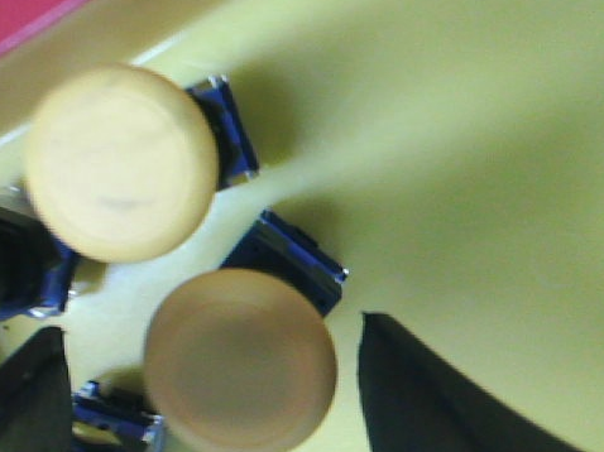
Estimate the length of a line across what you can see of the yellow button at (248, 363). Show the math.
Physical span ≈ 3.9 cm
Edges: (146, 358), (336, 369)
Span in pixels = √((336 − 146)² + (369 − 358)²) = 190 px
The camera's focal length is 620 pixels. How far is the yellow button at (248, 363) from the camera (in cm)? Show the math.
Distance = focal length × physical span ÷ span in pixels = 620 × 3.9 ÷ 190 = 12.7 cm
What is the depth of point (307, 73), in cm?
18.6
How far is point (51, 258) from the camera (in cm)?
18.4
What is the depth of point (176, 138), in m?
0.12
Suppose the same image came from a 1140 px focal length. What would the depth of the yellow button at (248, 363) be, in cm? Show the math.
Distance = focal length × physical span ÷ span in pixels = 1140 × 3.9 ÷ 190 = 23.4 cm
